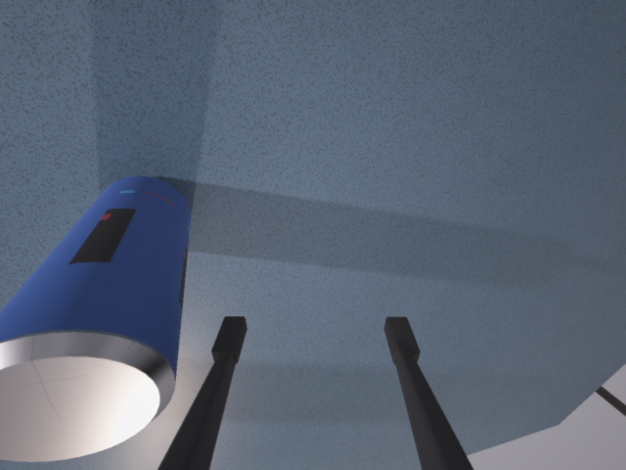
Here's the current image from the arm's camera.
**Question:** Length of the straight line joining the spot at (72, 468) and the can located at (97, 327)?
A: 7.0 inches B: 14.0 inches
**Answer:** B: 14.0 inches

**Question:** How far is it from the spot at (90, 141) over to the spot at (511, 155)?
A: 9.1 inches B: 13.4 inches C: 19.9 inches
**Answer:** B: 13.4 inches

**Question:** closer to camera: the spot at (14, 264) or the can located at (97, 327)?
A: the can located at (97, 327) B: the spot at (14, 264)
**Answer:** A: the can located at (97, 327)

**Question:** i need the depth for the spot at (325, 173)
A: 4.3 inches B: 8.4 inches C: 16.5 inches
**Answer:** B: 8.4 inches

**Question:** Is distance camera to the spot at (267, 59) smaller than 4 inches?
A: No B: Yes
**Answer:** A: No

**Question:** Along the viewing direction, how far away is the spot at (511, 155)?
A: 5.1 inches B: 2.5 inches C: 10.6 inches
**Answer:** C: 10.6 inches

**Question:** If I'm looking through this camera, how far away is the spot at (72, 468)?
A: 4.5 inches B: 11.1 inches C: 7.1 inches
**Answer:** B: 11.1 inches

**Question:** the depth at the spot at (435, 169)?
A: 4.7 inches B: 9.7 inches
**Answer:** B: 9.7 inches

